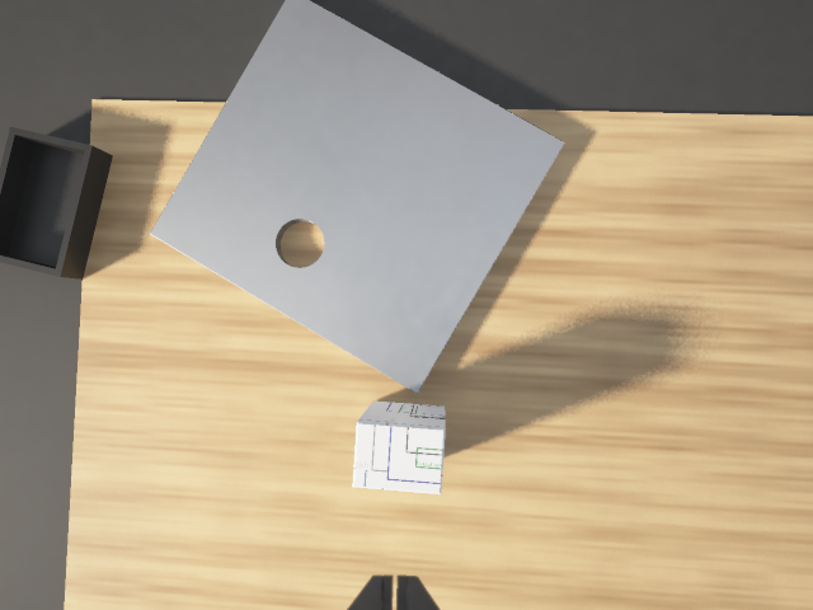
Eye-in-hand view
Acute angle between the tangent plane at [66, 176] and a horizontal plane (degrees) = 0
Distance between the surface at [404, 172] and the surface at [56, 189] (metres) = 0.185
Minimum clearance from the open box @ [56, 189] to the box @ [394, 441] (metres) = 0.168
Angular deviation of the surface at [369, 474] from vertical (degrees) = 90
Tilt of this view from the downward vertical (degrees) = 4
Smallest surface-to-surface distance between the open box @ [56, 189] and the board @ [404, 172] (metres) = 0.034
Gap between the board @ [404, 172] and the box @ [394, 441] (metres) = 0.006
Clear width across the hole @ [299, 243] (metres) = 0.025
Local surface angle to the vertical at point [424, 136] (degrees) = 90
